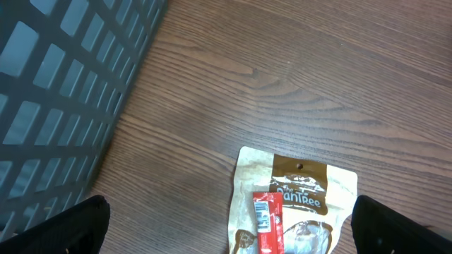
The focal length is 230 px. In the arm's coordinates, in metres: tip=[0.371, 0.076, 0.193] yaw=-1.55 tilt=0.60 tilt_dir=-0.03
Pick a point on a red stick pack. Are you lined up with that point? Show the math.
Red stick pack: at (267, 200)
Spot straight below the gripper: (219, 177)
Gap right in the image ~ 0.055 m
Gap up in the image ~ -0.024 m
Image right, in the arm's axes = (cos(yaw), sin(yaw)) = (cos(-1.55), sin(-1.55)) = (0.021, -1.000)
Image up, in the arm's axes = (-sin(yaw), cos(yaw)) = (1.000, 0.021)
Move = gap right * image right + gap up * image up = 0.055 * (0.021, -1.000) + (-0.024) * (1.000, 0.021) = (-0.023, -0.056) m
Goal = tip + move = (0.371, 0.076) + (-0.023, -0.056) = (0.348, 0.020) m
Distance to move = sqrt((-0.023)**2 + (-0.056)**2) = 0.061 m
Lined up (within 0.02 m)? 0.061 >= 0.02, so no
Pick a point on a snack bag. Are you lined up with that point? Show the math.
Snack bag: at (316, 185)
Spot straight below the gripper: (219, 177)
Gap right in the image ~ 0.117 m
Gap up in the image ~ -0.008 m
Image right, in the arm's axes = (cos(yaw), sin(yaw)) = (cos(-1.55), sin(-1.55)) = (0.021, -1.000)
Image up, in the arm's axes = (-sin(yaw), cos(yaw)) = (1.000, 0.021)
Move = gap right * image right + gap up * image up = 0.117 * (0.021, -1.000) + (-0.008) * (1.000, 0.021) = (-0.006, -0.117) m
Goal = tip + move = (0.371, 0.076) + (-0.006, -0.117) = (0.365, -0.041) m
Distance to move = sqrt((-0.006)**2 + (-0.117)**2) = 0.117 m
Lined up (within 0.02 m)? 0.117 >= 0.02, so no
